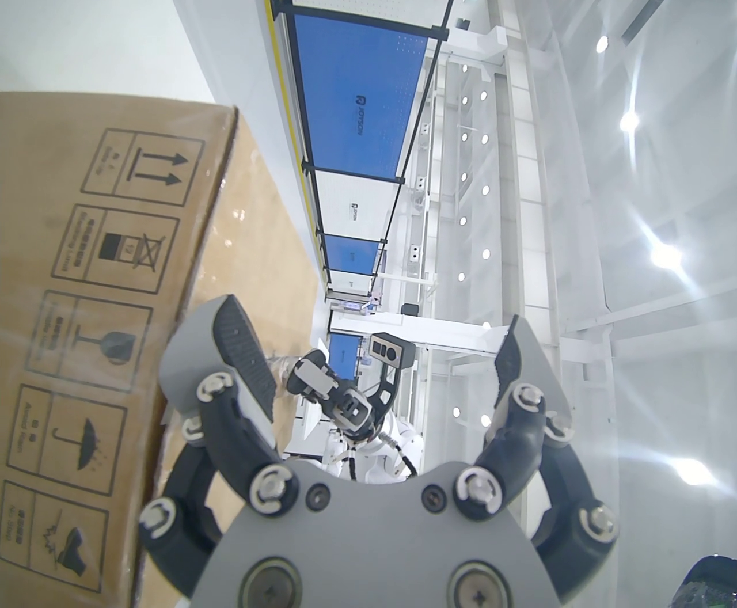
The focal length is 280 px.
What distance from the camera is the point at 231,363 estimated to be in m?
0.09

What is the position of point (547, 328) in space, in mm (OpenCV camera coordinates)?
(4209, 605, 6705)

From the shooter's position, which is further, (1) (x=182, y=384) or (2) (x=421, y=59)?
(2) (x=421, y=59)

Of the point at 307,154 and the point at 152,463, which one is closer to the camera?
the point at 152,463

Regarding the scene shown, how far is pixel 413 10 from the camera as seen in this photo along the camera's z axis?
1.61 m

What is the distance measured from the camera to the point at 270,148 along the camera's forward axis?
6.888ft

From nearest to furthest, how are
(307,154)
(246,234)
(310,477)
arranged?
(310,477) < (246,234) < (307,154)

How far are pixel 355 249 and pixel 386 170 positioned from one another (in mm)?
1905

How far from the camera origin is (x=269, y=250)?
7.34 inches

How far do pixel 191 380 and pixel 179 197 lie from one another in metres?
0.08

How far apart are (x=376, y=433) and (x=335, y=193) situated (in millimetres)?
3429

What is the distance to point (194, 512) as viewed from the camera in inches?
2.78

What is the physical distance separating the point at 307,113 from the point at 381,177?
0.99 m

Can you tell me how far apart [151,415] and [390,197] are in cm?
353.8

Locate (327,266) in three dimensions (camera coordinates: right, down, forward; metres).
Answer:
(-0.963, -0.767, 5.592)

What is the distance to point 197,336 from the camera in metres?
0.09

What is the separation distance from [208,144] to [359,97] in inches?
104.94

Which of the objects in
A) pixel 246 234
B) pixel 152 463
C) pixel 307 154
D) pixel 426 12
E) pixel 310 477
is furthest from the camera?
pixel 307 154

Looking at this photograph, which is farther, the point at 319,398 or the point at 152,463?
the point at 319,398

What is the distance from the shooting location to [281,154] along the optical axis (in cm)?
231.7

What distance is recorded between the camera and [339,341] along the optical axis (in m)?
7.81

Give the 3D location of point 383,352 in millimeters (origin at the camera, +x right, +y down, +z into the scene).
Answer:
(12, 69, 395)

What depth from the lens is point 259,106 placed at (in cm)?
177.5
